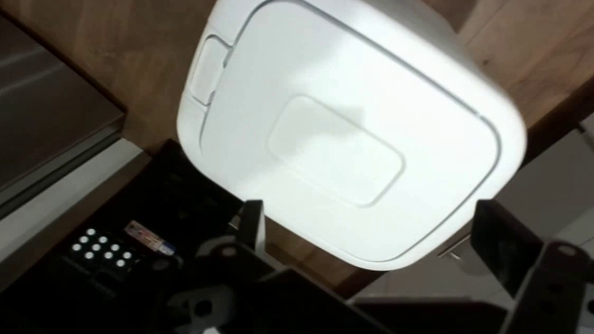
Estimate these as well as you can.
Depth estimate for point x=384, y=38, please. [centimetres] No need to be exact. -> 40 cm
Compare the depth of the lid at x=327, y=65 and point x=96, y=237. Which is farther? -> point x=96, y=237
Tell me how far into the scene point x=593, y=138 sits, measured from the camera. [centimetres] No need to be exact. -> 73 cm
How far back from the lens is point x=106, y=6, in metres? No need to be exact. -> 1.12 m
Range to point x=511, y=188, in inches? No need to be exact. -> 34 in
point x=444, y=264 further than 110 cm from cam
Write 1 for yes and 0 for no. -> 0
